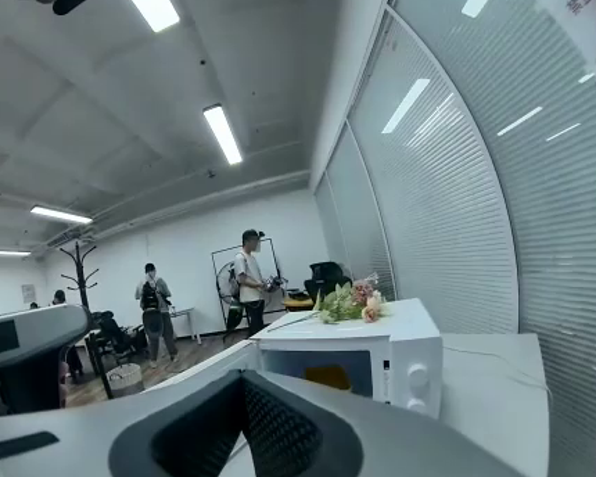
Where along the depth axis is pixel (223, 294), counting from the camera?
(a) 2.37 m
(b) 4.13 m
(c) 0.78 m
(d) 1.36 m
(b) 4.13 m
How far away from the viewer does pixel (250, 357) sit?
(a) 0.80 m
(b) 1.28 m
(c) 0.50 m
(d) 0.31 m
(c) 0.50 m
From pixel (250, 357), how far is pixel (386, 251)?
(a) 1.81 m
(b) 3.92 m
(a) 1.81 m
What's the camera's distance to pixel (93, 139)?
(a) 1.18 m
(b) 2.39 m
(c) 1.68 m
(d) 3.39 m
(b) 2.39 m
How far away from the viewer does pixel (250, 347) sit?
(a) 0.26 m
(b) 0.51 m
(b) 0.51 m
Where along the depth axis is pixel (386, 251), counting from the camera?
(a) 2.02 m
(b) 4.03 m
(a) 2.02 m
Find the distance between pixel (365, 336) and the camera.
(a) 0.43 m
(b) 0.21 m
(a) 0.43 m
